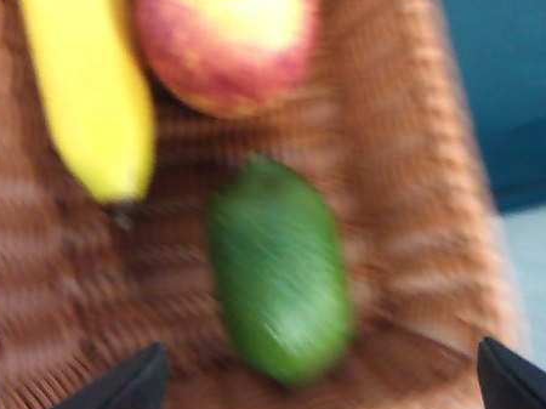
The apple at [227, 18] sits 0.20 m from the camera.
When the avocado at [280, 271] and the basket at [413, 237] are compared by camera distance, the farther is the basket.
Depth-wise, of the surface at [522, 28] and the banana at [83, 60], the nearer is the banana at [83, 60].
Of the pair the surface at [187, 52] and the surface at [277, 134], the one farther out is the surface at [277, 134].
